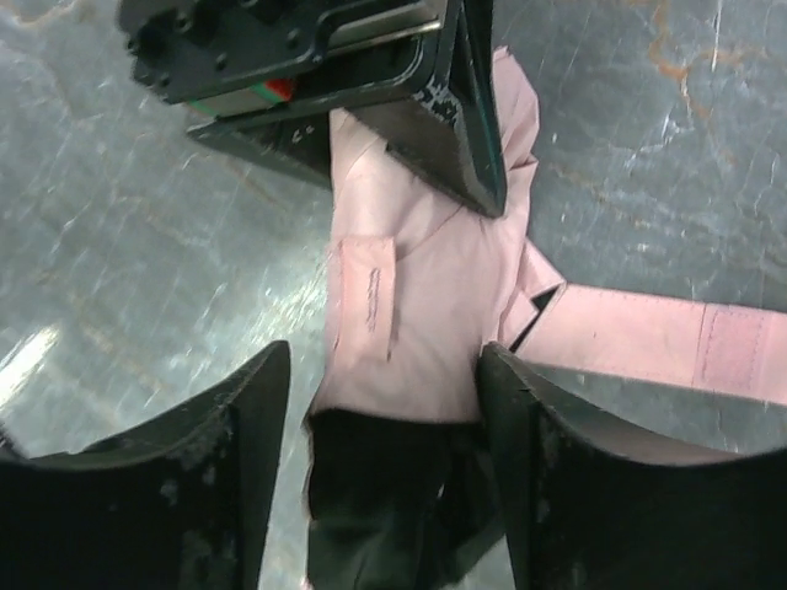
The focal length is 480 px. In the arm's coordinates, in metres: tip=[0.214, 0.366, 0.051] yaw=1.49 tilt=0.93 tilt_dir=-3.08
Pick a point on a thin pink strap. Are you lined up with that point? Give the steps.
Thin pink strap: pixel (719, 349)
Going straight down, the gripper lands at: (384, 353)
Offset right in the picture: about 0.111 m
Offset up in the picture: about -0.001 m
Picture right, in the arm's axes = (cos(yaw), sin(yaw)) = (cos(1.49), sin(1.49)) = (0.081, 0.997)
Picture up, in the arm's axes = (-sin(yaw), cos(yaw)) = (-0.997, 0.081)
Move = offset right * picture right + offset up * picture up = 0.111 * (0.081, 0.997) + (-0.001) * (-0.997, 0.081) = (0.010, 0.111) m
Target = tip + move = (0.214, 0.366) + (0.010, 0.111) = (0.224, 0.477) m
Length of the move = sqrt(0.010^2 + 0.111^2) = 0.111 m
Lined up (within 0.02 m)? 0.111 >= 0.02, so no
